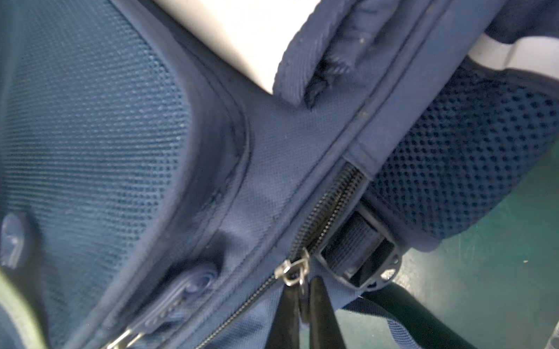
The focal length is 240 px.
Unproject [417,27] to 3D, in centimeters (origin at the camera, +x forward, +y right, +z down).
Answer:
(6.6, 4.2, -4.3)

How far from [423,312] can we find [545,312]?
6.6 cm

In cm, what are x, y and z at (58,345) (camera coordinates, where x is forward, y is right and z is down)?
(8.8, -7.1, 5.2)

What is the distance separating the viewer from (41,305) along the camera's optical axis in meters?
0.091

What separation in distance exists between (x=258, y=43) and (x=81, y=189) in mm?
76

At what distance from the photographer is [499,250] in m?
0.134

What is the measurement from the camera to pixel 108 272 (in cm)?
7.9

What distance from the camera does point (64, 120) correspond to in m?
0.094

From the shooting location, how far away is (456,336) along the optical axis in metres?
0.154

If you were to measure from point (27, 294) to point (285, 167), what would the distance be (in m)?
0.098

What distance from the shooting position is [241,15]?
8.0cm

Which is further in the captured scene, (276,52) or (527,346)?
(527,346)

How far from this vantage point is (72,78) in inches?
3.66

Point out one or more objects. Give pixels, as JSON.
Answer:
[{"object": "mesh pocket", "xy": [466, 157]}]

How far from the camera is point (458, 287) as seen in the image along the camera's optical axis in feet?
0.486

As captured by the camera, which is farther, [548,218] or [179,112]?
[548,218]

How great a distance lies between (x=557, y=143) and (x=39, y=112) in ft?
0.808

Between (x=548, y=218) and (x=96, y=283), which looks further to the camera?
(x=548, y=218)
